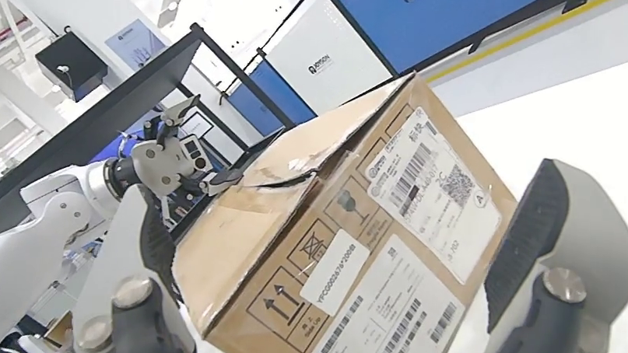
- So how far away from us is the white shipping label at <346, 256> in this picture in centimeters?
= 24.8
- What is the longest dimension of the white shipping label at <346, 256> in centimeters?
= 4.6
